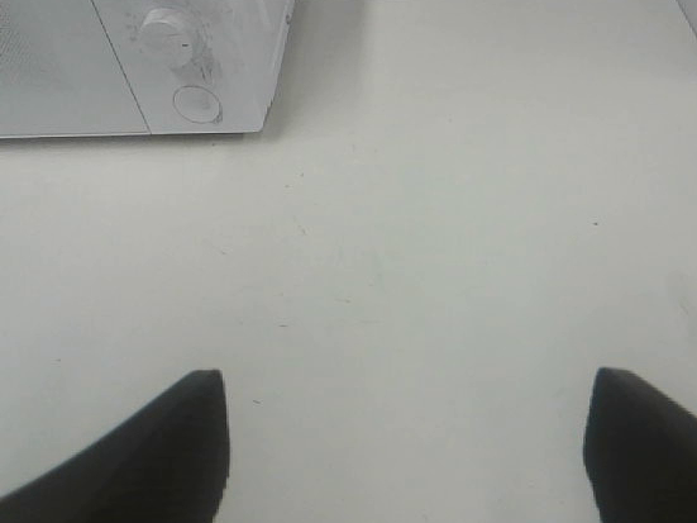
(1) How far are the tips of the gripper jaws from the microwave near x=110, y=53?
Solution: 44.1 centimeters
